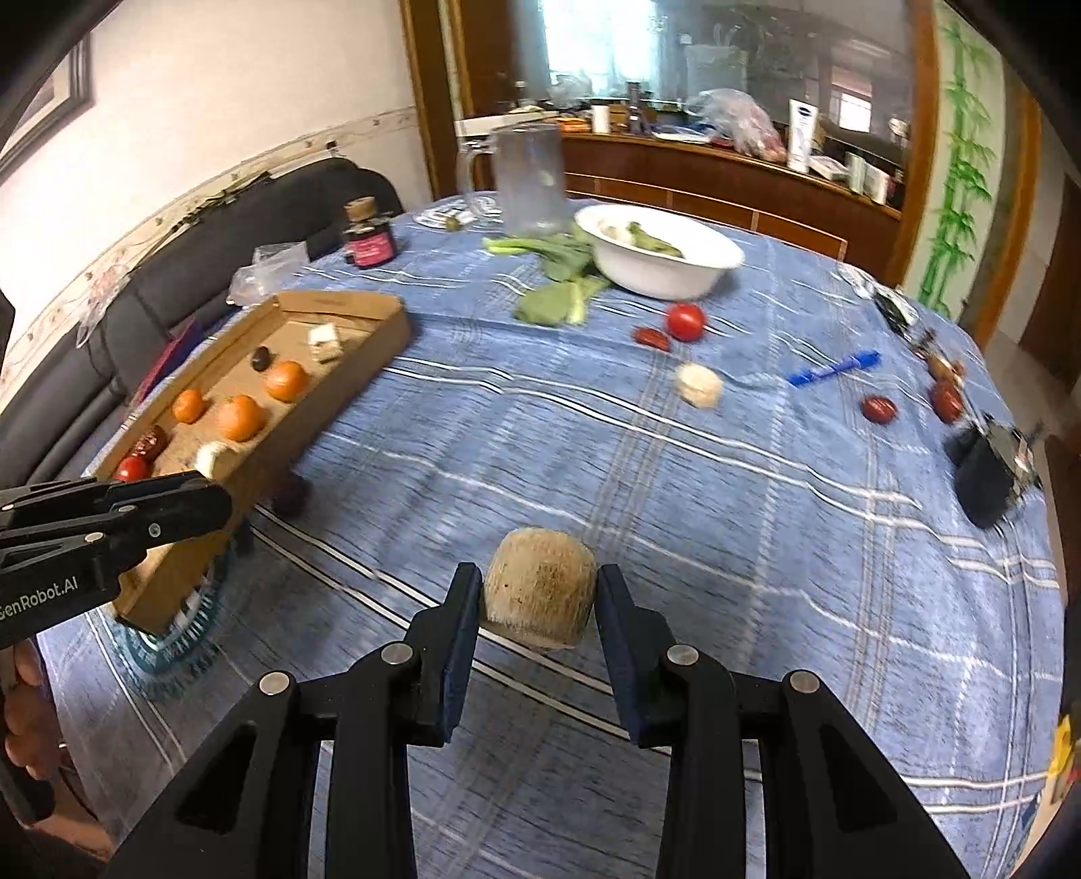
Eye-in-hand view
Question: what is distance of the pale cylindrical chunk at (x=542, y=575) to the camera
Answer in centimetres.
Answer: About 10.9 centimetres from the camera.

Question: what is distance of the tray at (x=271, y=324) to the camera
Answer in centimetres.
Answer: About 36.5 centimetres from the camera.

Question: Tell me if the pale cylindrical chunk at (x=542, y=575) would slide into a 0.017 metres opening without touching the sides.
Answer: nope

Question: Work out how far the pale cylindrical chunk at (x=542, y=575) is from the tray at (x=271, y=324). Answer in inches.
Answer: I'd say 16.7 inches.

